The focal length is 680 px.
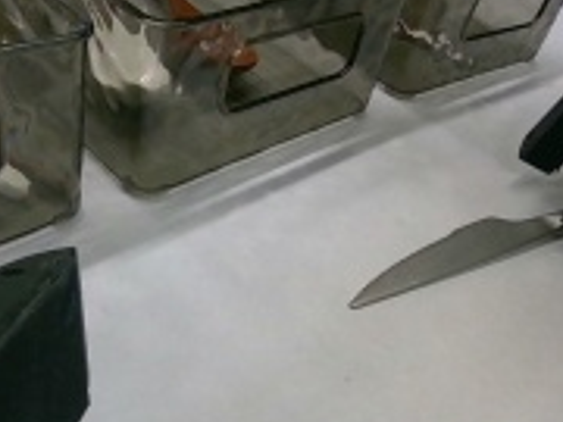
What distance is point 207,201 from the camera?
279mm

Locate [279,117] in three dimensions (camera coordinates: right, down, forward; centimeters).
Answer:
(-0.1, -4.1, 30.4)

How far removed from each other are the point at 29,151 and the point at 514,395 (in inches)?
7.24

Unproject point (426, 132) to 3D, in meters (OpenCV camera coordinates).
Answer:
(0.077, -0.041, 0.362)

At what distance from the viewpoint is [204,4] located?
41.7 cm

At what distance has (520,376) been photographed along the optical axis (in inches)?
9.55

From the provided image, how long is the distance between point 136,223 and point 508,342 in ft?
0.488

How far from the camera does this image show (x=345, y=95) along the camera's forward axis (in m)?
0.333

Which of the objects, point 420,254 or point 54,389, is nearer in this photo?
point 54,389

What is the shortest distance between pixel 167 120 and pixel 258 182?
0.059m

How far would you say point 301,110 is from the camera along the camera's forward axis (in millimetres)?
313

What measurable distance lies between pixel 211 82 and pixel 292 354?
0.104 m

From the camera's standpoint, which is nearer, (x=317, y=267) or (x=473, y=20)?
(x=317, y=267)

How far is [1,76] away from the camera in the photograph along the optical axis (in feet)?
0.637

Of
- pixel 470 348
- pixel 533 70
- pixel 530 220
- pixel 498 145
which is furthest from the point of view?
pixel 533 70

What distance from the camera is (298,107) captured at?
310 millimetres

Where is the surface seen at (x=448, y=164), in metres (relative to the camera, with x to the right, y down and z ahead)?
(0.084, -0.023, 0.343)

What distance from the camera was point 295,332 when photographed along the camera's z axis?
0.236 metres

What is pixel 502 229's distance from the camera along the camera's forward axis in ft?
1.005

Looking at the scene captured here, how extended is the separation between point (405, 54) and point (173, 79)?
16.9 centimetres

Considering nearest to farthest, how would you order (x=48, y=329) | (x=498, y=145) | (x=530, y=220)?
(x=48, y=329) → (x=530, y=220) → (x=498, y=145)

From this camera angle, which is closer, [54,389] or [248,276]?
[54,389]

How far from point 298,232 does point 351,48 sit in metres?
0.111
